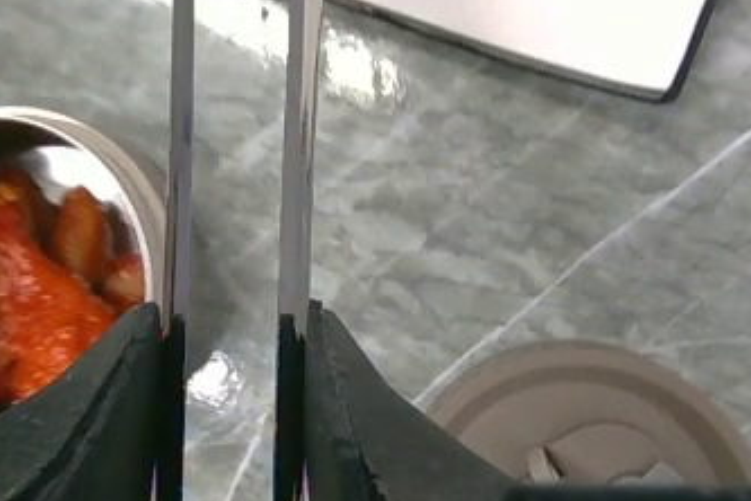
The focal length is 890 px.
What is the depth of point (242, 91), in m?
0.322
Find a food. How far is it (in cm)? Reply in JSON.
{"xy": [37, 312], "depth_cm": 26.3}
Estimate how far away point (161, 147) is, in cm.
32.8
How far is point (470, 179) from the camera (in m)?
0.305
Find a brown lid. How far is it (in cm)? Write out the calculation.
Pixel: (589, 414)
Opposite edges: (431, 408), (722, 414)
Size in the image = sqrt((722 - 431)^2 + (414 - 408)^2) = 291 px
Physical size ≈ 8.8 cm
Distance = focal length * physical size / size in the image = 890 * 8.8 / 291 = 26.9 cm
